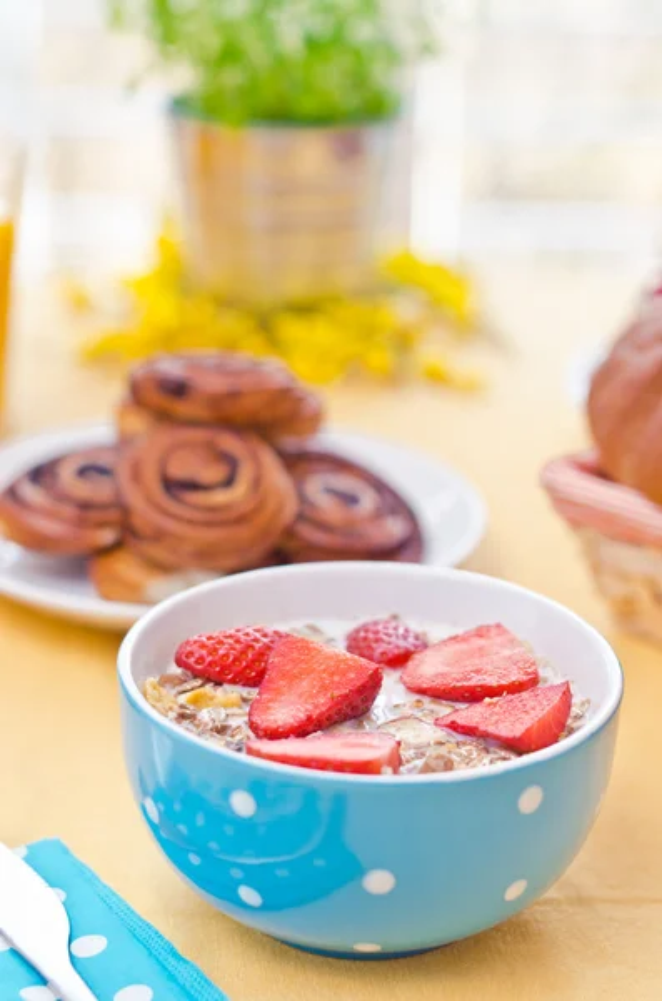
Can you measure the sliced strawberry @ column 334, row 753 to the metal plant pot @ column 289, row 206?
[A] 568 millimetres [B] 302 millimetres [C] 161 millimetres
[A] 568 millimetres
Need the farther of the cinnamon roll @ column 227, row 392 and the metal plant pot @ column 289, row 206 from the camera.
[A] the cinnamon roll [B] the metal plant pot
[B] the metal plant pot
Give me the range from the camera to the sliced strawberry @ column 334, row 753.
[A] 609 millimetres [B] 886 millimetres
[A] 609 millimetres
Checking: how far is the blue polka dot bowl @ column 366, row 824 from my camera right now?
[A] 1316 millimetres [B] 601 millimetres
[B] 601 millimetres
